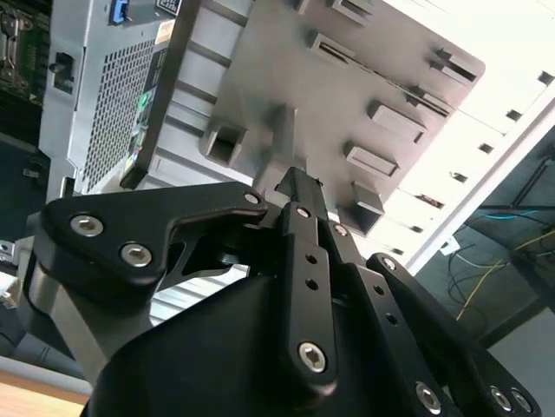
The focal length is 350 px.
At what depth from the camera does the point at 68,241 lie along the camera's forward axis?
0.069m

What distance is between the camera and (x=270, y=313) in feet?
0.262

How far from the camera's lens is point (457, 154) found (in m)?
0.369

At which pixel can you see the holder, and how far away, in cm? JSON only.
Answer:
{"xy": [348, 87], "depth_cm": 32.9}

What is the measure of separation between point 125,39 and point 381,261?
0.201 meters

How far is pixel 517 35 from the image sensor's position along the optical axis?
1.004ft

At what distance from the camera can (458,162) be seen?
0.374 metres

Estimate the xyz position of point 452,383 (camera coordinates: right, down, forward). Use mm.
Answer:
(47, 48, 91)

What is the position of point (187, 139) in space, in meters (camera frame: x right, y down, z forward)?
(-0.096, -0.072, 0.371)

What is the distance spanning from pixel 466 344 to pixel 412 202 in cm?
32.8

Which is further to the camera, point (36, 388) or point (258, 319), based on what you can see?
point (36, 388)

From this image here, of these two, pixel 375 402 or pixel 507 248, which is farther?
pixel 507 248

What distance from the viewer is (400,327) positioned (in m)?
0.085

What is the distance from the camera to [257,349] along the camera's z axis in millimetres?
70

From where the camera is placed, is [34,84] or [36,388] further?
[36,388]

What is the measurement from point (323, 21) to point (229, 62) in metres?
0.094

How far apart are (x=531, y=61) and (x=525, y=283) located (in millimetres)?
1567

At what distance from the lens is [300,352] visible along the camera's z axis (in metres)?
0.065
